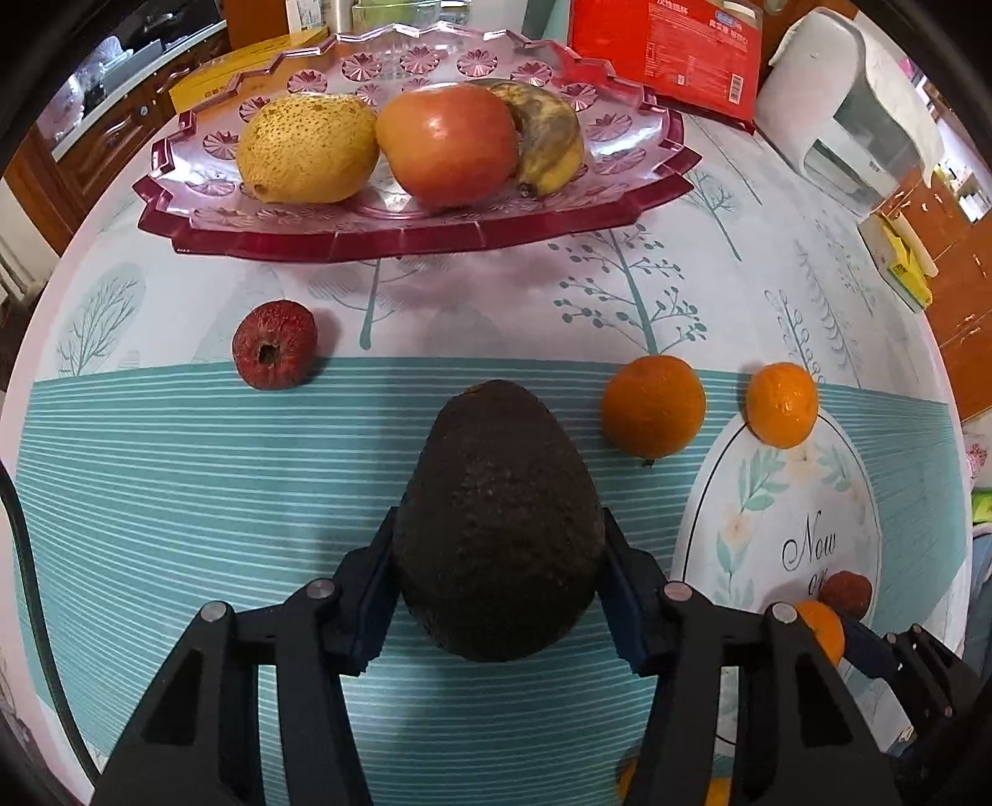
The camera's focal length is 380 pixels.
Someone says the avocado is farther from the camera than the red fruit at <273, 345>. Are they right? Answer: no
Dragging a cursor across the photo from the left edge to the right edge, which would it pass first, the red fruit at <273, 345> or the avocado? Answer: the red fruit
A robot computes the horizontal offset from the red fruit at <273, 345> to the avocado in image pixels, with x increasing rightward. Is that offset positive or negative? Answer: positive
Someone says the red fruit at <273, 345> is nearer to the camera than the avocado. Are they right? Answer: no
